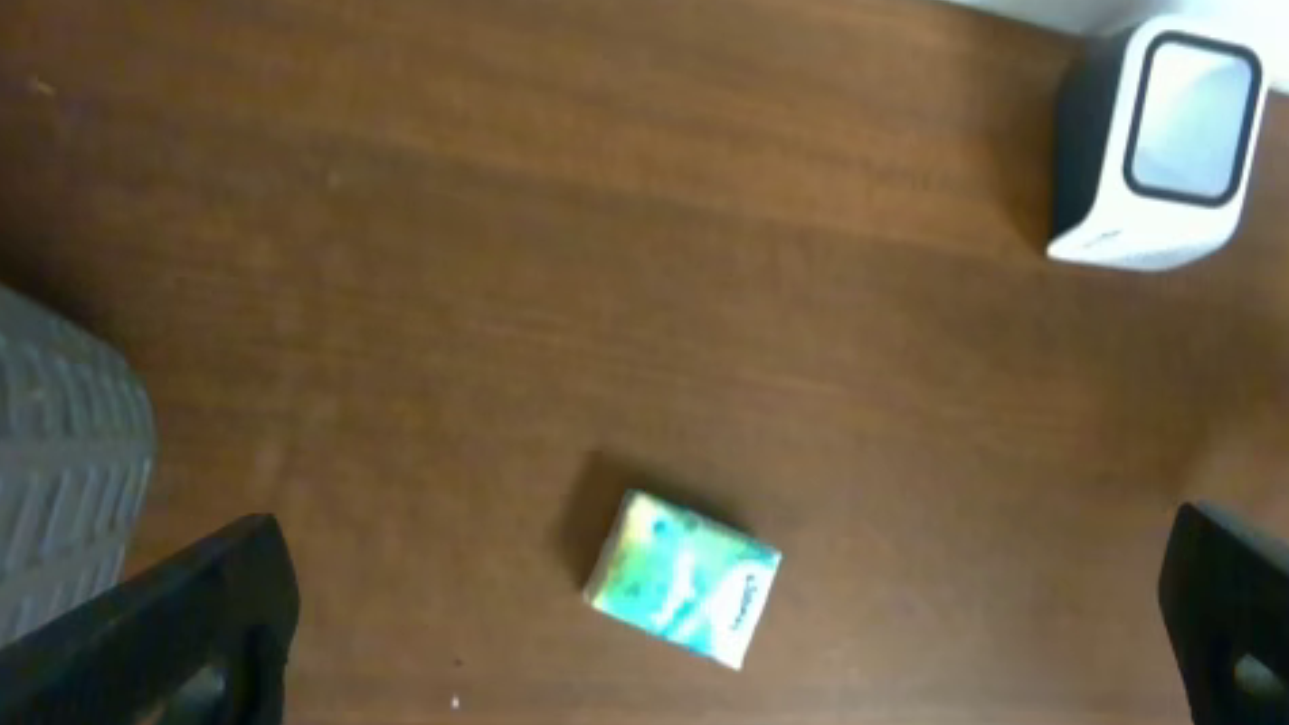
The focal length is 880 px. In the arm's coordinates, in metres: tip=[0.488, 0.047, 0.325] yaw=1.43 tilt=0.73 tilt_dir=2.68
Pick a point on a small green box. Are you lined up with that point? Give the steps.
Small green box: at (682, 582)
Spot straight below the gripper: (539, 474)
Gap right in the picture ≈ 0.062 m
Gap up in the picture ≈ -0.046 m
Picture right, in the arm's axes = (cos(yaw), sin(yaw)) = (cos(1.43), sin(1.43)) = (0.140, 0.990)
Picture up, in the arm's axes = (-sin(yaw), cos(yaw)) = (-0.990, 0.140)
Move = gap right × picture right + gap up × picture up = 0.062 × (0.140, 0.990) + (-0.046) × (-0.990, 0.140) = (0.054, 0.055) m
Goal = tip + move = (0.488, 0.047) + (0.054, 0.055) = (0.542, 0.102) m
Length of the move = √(0.054² + 0.055²) = 0.077 m
Lined up (within 0.02 m)? 0.077 ≥ 0.02, so no
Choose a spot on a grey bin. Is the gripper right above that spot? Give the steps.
Grey bin: at (6, 403)
Spot straight below the gripper: (539, 474)
Gap right in the picture ≈ -0.143 m
Gap up in the picture ≈ 0.021 m
Picture right, in the arm's axes = (cos(yaw), sin(yaw)) = (cos(1.43), sin(1.43)) = (0.140, 0.990)
Picture up, in the arm's axes = (-sin(yaw), cos(yaw)) = (-0.990, 0.140)
Move = gap right × picture right + gap up × picture up = -0.143 × (0.140, 0.990) + 0.021 × (-0.990, 0.140) = (-0.041, -0.139) m
Goal = tip + move = (0.488, 0.047) + (-0.041, -0.139) = (0.447, -0.092) m
Length of the move = √((-0.041)² + (-0.139)²) = 0.145 m
Lined up (within 0.02 m)? 0.145 ≥ 0.02, so no
